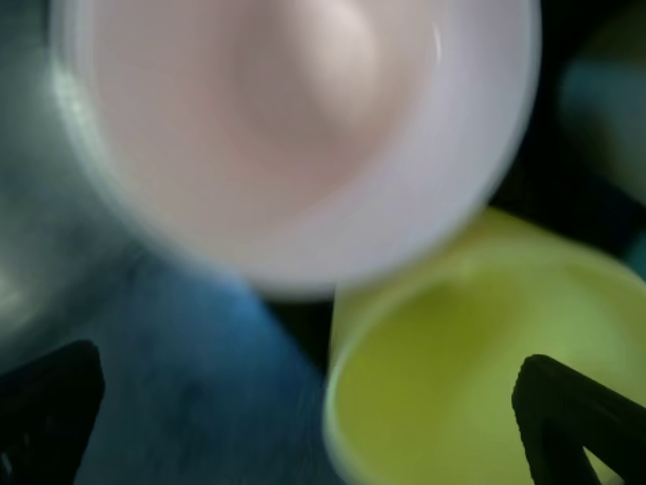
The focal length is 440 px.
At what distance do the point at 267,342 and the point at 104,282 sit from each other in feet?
0.244

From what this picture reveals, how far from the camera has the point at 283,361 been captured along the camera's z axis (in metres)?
0.197

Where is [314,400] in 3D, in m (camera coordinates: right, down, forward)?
(-0.005, 0.074, 0.205)

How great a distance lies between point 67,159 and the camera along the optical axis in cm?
15.7

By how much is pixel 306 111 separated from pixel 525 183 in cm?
8.6

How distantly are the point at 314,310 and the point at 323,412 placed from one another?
56mm

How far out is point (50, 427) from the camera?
8.1 centimetres

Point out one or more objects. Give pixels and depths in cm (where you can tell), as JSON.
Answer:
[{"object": "pink cup", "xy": [295, 121], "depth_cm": 15.4}, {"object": "tilted yellow cup", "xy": [495, 364]}]

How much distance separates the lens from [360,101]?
0.509 ft

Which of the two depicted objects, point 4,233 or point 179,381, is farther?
point 179,381

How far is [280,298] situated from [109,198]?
0.080 m

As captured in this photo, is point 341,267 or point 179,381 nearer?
point 341,267

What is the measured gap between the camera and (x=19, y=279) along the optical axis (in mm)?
171

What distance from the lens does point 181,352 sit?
0.619 feet

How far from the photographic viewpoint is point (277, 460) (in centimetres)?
21.6

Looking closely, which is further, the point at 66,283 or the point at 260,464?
the point at 260,464

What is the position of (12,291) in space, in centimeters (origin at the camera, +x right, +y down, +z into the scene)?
(-13.1, 2.1, 17.3)

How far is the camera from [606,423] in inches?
2.67
